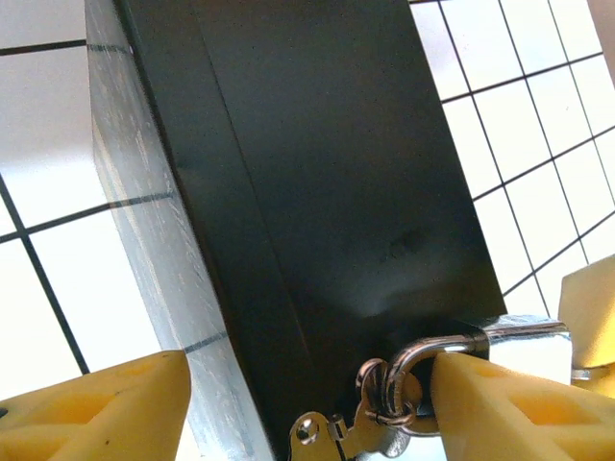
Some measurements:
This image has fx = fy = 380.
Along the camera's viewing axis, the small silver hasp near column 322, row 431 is 8.2 centimeters out.
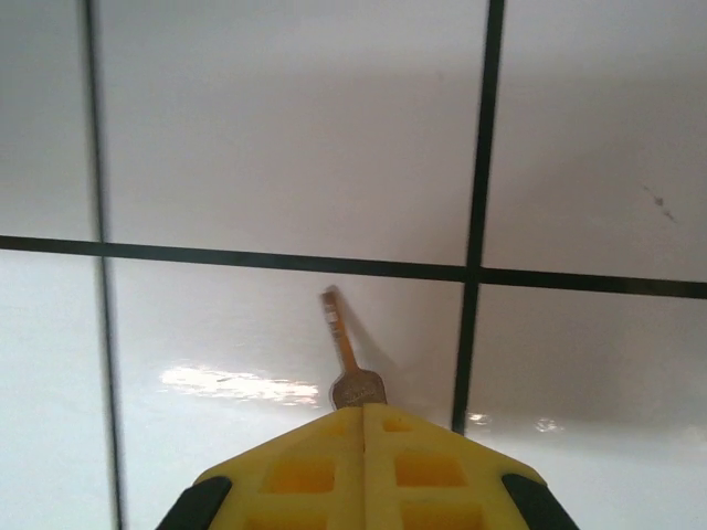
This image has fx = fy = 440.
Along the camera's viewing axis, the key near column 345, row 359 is 11.4 centimeters out.
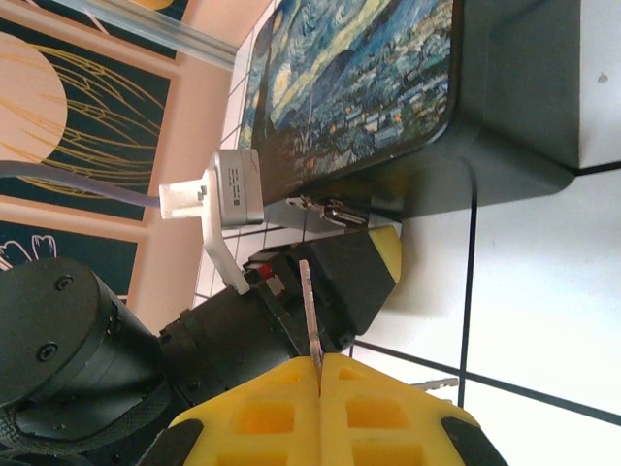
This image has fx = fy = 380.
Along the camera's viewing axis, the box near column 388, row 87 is 15.8 centimeters out.
